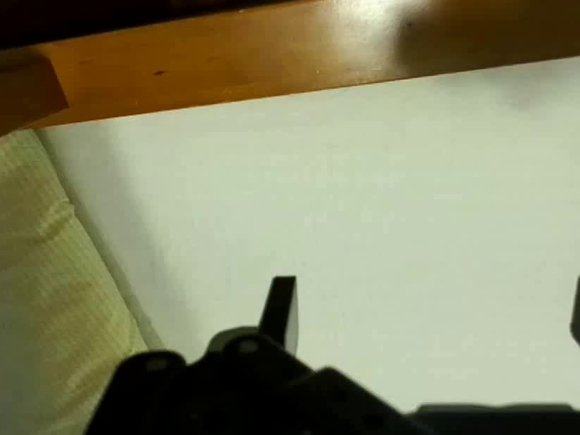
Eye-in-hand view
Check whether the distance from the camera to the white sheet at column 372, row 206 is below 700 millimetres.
yes

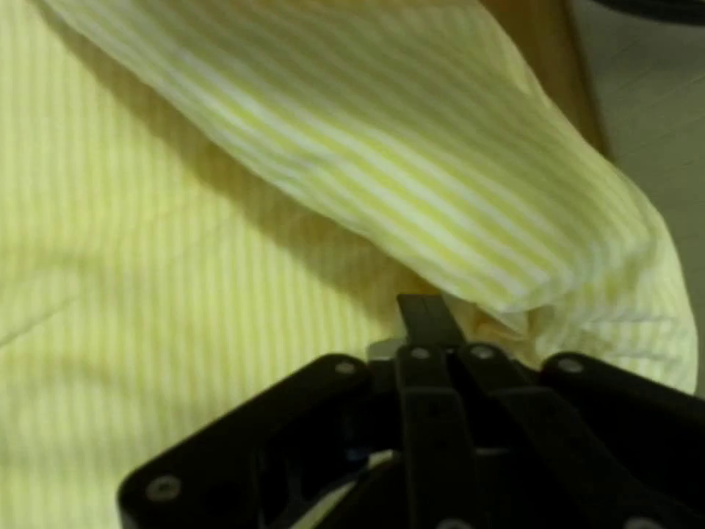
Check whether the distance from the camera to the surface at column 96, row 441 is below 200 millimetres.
no

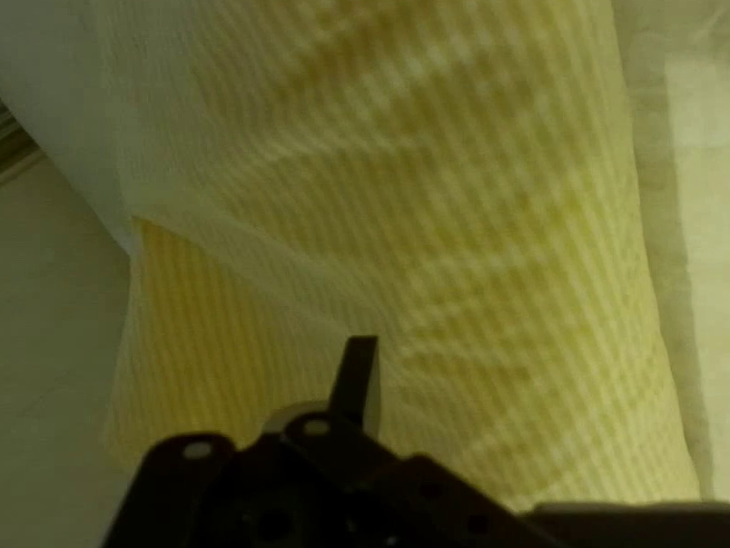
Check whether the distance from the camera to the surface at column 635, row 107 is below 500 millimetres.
yes

